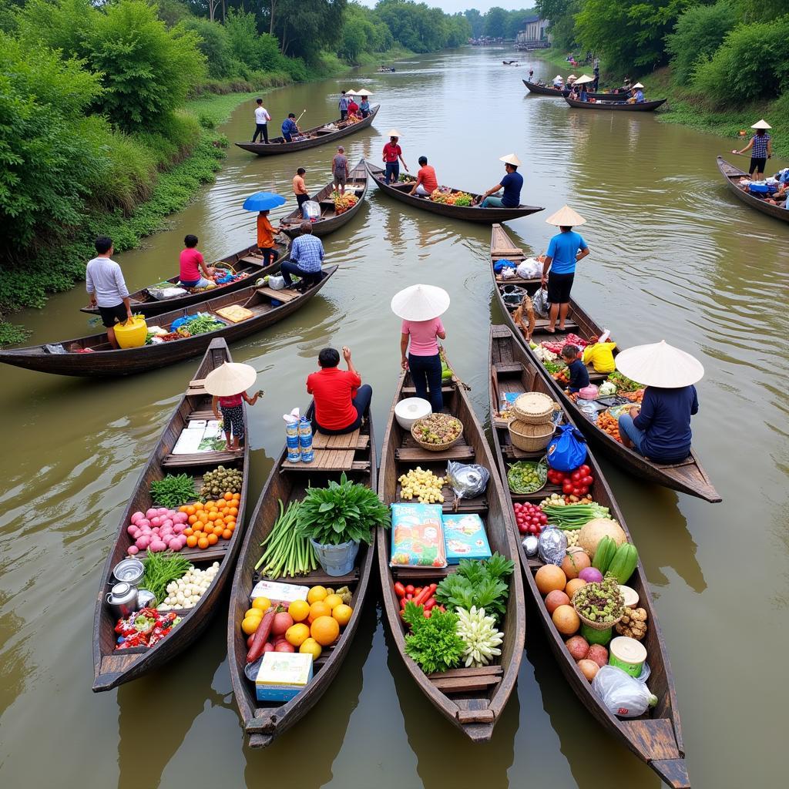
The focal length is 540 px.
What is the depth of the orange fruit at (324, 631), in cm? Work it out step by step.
Edges: (324, 615), (324, 646)
Physical size ≈ 24.3 cm
Size in the image = 646 - 615 = 31 px
Depth = focal length · physical size / size in the image = 540 · 24.3 / 31 = 423.3 cm
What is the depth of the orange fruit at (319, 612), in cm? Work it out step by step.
Edges: (309, 612), (331, 612)
Physical size ≈ 18.1 cm
Size in the image = 331 - 309 = 22 px
Depth = focal length · physical size / size in the image = 540 · 18.1 / 22 = 444.3 cm
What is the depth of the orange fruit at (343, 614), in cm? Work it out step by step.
Edges: (342, 603), (342, 627)
Physical size ≈ 18.6 cm
Size in the image = 627 - 603 = 24 px
Depth = focal length · physical size / size in the image = 540 · 18.6 / 24 = 418.5 cm
